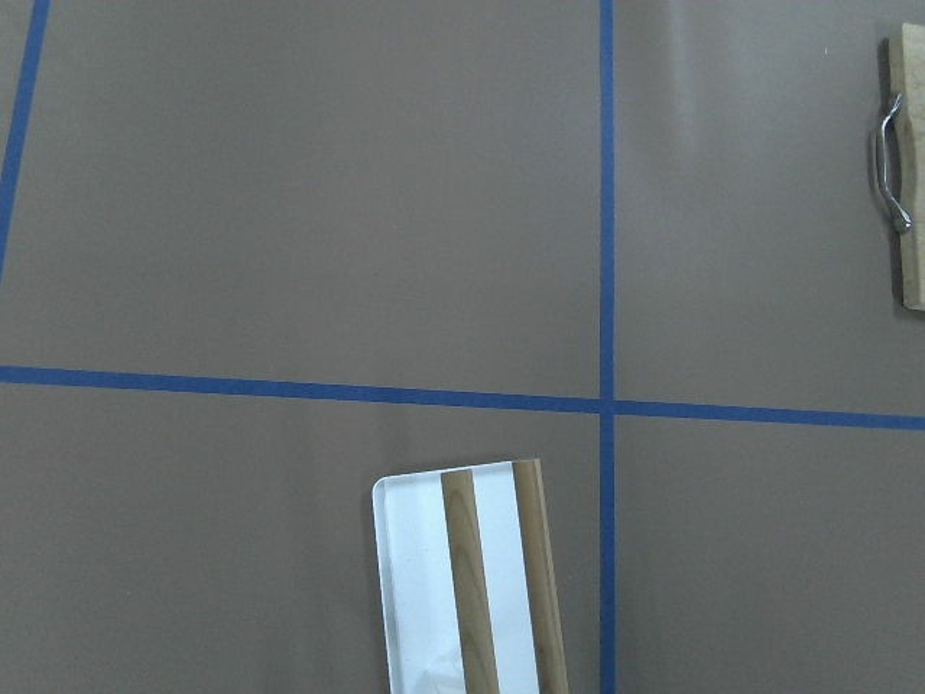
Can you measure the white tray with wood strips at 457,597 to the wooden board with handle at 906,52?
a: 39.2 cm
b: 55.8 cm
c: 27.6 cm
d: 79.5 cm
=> b
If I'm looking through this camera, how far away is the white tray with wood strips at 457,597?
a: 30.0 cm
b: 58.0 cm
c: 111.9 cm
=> a
